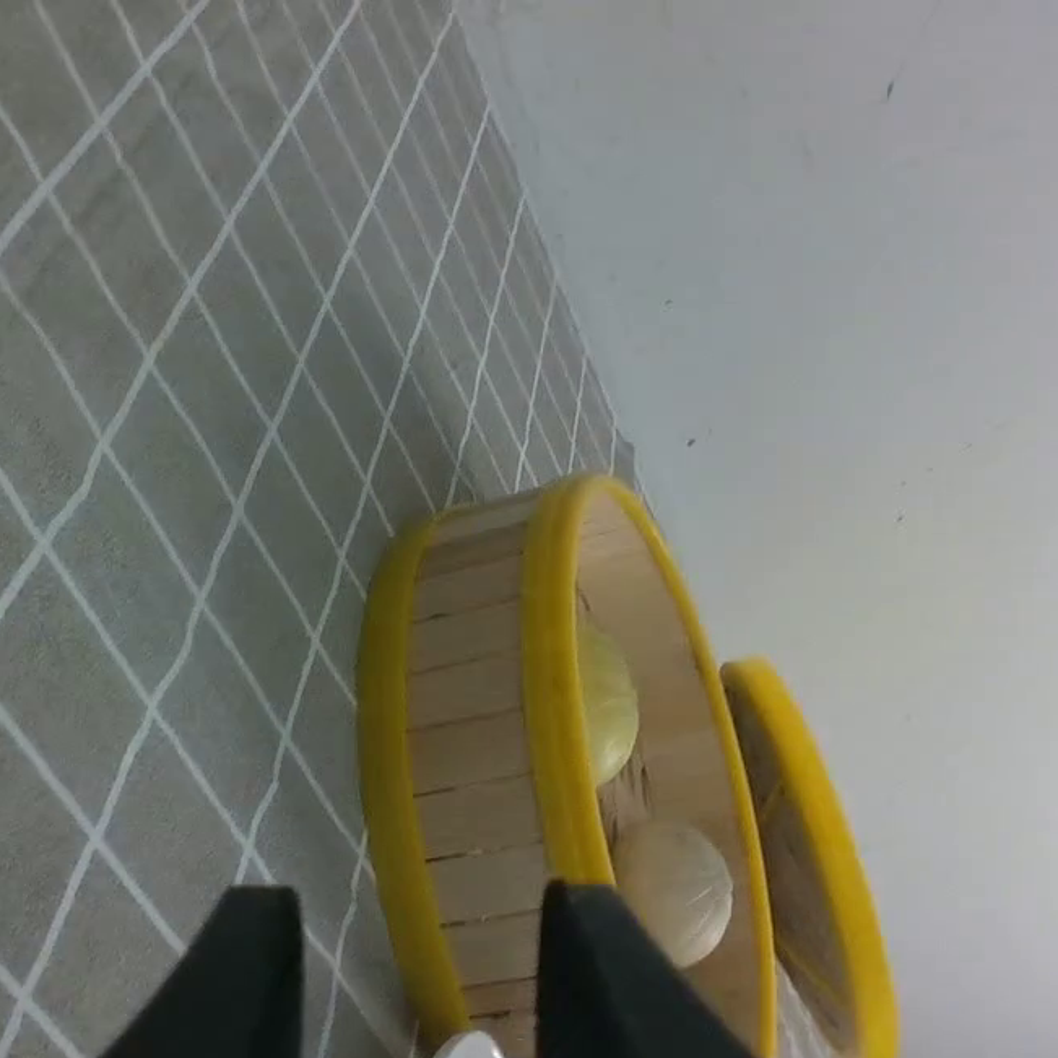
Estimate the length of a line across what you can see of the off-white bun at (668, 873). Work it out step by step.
True span ~ 5.0 cm
Edge pixels: (635, 826), (718, 942)
Span in the image = sqrt((718 - 635)**2 + (942 - 826)**2) = 143 px
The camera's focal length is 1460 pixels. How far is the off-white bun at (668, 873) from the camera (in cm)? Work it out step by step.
Distance from the camera = focal length * true span / span in the image = 1460 * 5.0 / 143 = 51.0 cm
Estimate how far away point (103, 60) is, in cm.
37.9
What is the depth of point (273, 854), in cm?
36.0
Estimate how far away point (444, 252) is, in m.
0.638
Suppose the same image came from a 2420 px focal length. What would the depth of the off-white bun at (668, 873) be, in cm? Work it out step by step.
Distance from the camera = focal length * true span / span in the image = 2420 * 5.0 / 143 = 84.6 cm
